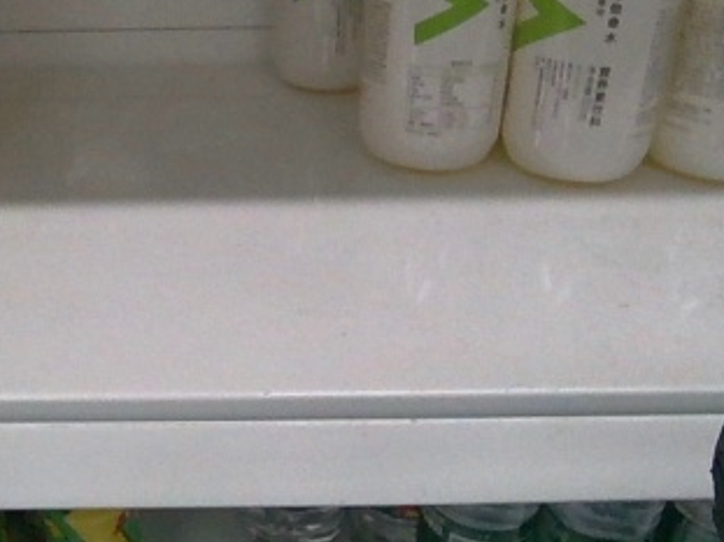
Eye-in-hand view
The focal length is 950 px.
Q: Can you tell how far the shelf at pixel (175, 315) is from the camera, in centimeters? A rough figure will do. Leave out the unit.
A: 32
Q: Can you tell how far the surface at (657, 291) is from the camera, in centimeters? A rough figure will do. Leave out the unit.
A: 36
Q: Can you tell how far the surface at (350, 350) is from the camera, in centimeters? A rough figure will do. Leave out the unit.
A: 31
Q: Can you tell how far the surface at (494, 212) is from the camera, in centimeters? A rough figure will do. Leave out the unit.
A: 40
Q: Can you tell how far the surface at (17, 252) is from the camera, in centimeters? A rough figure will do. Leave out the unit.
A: 35
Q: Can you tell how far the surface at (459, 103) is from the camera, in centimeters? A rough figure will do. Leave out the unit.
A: 41
